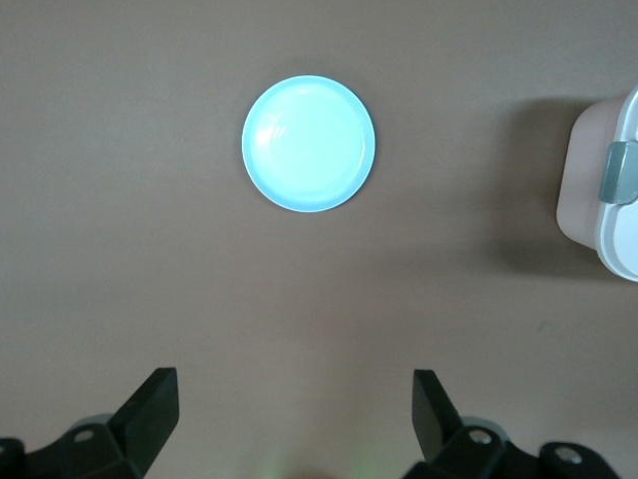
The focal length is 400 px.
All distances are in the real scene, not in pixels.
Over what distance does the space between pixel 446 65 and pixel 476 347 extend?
0.424 metres

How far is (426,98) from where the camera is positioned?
21.87 inches

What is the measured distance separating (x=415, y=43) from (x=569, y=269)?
40.2cm

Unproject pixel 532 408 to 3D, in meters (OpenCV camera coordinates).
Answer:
(0.349, 0.276, 0.644)

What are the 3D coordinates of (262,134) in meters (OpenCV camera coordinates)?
(-0.079, -0.148, 0.565)

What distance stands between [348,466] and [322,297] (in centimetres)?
30.7

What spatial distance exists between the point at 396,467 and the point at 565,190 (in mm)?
517

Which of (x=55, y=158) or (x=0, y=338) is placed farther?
(x=0, y=338)

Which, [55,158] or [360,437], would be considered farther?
[360,437]

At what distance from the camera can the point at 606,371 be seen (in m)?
0.629

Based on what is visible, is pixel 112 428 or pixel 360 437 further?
pixel 360 437

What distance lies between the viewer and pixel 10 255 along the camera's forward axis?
61.6 centimetres

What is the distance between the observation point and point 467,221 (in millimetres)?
588

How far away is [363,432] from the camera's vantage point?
2.169ft

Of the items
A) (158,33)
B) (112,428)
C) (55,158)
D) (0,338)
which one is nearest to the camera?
(112,428)

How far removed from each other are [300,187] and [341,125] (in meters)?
0.105

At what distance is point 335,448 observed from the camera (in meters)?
0.669

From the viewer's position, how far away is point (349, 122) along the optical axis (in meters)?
0.556

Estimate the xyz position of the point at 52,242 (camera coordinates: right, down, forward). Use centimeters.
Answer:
(-40.9, 0.5, 61.0)

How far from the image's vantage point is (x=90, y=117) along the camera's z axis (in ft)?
1.876

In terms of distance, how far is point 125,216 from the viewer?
599 mm

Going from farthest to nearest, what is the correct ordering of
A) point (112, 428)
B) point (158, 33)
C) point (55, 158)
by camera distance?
point (55, 158)
point (158, 33)
point (112, 428)

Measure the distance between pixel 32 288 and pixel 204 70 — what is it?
17.12 inches
